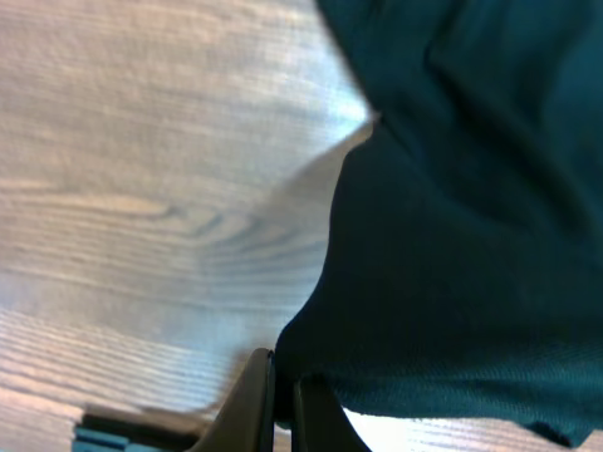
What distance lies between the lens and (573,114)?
0.969 ft

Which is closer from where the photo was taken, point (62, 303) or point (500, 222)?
point (500, 222)

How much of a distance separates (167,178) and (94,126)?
71 mm

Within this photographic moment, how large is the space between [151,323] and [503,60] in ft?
1.125

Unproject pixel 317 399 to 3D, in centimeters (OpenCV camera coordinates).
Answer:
(0.3, 2.9, 6.9)

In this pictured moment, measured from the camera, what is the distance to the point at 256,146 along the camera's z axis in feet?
1.026

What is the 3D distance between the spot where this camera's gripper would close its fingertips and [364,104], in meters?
0.248

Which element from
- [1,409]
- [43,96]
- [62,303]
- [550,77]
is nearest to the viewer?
[550,77]

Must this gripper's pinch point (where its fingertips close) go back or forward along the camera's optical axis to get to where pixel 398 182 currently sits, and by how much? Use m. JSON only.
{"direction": "forward", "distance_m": 0.211}

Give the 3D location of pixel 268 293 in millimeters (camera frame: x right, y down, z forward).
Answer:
(-28, 55, 334)

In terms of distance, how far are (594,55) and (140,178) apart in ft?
1.127

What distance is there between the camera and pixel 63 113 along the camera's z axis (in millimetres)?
315

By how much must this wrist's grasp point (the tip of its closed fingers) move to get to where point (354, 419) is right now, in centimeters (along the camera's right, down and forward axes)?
(5.0, 13.3, 25.6)

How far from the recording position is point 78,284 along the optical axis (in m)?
0.341

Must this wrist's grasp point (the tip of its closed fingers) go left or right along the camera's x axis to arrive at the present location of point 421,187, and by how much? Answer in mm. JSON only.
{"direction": "right", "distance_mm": 93}

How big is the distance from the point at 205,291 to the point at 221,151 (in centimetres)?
11.6

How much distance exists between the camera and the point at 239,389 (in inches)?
2.85

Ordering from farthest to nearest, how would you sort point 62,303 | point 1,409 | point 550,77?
point 1,409, point 62,303, point 550,77

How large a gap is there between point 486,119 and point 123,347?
34.7 centimetres

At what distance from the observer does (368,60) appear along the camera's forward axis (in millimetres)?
299

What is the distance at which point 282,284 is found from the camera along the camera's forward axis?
0.333 m

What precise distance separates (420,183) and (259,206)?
0.123 metres

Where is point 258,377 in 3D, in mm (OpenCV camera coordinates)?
(-8, 29, 78)

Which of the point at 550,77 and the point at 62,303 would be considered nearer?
the point at 550,77

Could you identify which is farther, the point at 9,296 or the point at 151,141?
the point at 9,296

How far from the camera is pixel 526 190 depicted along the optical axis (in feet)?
1.005

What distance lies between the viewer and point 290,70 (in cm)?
30.2
